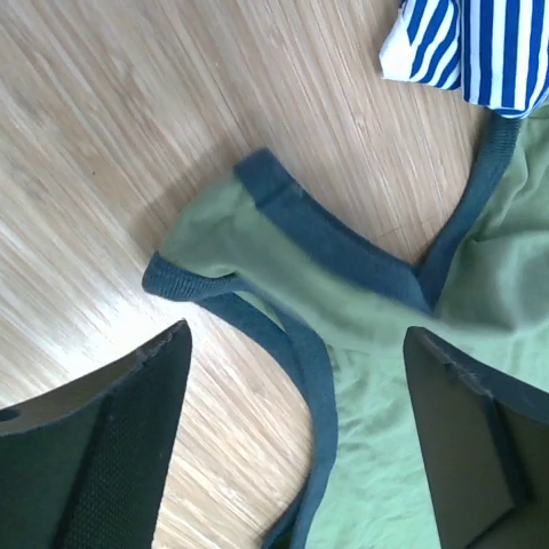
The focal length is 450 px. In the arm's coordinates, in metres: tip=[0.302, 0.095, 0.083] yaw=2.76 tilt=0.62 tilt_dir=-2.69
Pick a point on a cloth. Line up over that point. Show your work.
Cloth: pixel (507, 52)
Where the gripper would land: (245, 270)
Error right in the image ~ 0.111 m
Error up in the image ~ 0.086 m
Image right, in the arm's axes = (cos(yaw), sin(yaw)) = (cos(2.76), sin(2.76)) = (-0.928, 0.372)
Image up, in the arm's axes = (-sin(yaw), cos(yaw)) = (-0.372, -0.928)
Move = error right * image right + error up * image up = 0.111 * (-0.928, 0.372) + 0.086 * (-0.372, -0.928) = (-0.135, -0.039) m
Goal = tip + move = (0.302, 0.095) + (-0.135, -0.039) = (0.167, 0.056) m
Distance to move = sqrt((-0.135)**2 + (-0.039)**2) = 0.141 m
Already lined up (within 0.02 m)? 0.141 >= 0.02, so no
